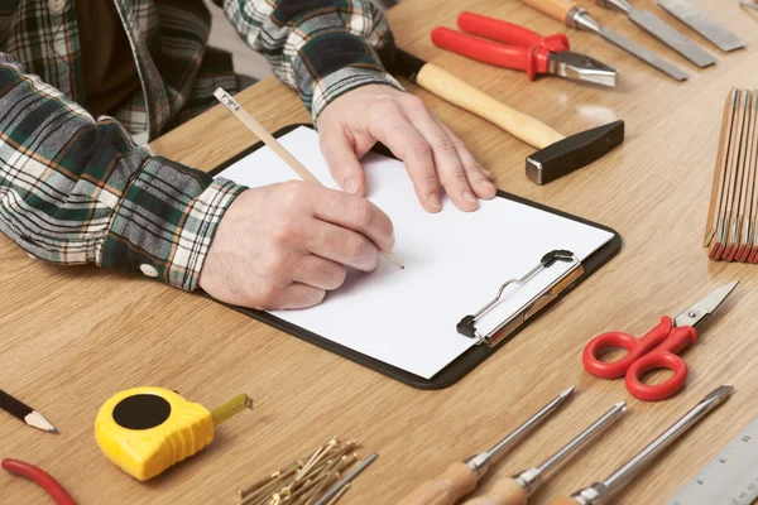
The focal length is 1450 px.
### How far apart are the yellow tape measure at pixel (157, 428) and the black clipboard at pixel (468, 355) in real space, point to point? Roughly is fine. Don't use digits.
Two hundred thirty-three millimetres.

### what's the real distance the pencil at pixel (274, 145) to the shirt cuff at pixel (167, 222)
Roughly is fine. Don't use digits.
One hundred seven millimetres.

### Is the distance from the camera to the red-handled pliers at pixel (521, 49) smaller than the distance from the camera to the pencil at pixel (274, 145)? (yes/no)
No.

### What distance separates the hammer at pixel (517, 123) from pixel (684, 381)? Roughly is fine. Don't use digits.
Three hundred forty-seven millimetres.

